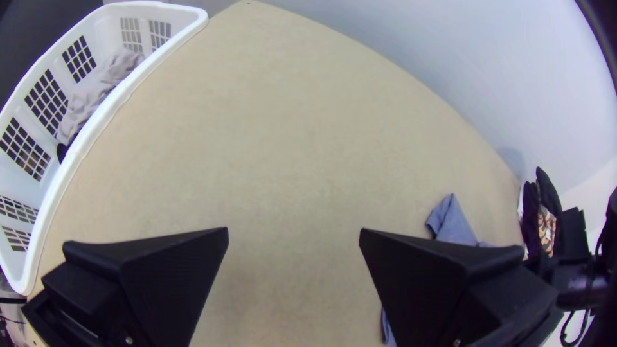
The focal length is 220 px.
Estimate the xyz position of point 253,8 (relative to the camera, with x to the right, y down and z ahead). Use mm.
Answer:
(-82, -352, 357)

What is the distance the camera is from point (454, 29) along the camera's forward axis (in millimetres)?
342

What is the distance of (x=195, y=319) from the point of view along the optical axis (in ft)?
0.23

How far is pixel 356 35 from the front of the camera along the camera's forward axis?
1.596 ft

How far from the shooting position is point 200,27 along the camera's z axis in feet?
0.95

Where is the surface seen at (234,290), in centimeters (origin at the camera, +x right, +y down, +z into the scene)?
(-5.3, 10.2, 17.7)

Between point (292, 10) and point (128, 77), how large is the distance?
0.47 meters

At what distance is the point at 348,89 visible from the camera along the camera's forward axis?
318 mm

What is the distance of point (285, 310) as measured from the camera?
18.2 cm

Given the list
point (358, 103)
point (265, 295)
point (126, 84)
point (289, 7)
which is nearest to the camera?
point (265, 295)

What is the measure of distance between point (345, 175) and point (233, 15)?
0.36 meters

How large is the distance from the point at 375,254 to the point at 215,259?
7.2 centimetres

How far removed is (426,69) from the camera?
18.89 inches

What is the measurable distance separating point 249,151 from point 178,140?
0.08m

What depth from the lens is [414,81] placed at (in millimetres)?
402

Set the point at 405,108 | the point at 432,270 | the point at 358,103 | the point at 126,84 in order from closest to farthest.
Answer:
the point at 432,270 < the point at 126,84 < the point at 358,103 < the point at 405,108

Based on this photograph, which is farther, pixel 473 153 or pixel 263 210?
pixel 473 153

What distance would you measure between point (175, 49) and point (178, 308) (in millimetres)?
343

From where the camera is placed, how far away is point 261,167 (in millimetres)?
230

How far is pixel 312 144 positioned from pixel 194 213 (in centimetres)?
15.1

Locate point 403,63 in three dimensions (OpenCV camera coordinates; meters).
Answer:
(0.306, -0.316, 0.497)

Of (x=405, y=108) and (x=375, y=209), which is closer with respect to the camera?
(x=375, y=209)

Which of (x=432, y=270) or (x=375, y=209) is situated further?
(x=375, y=209)
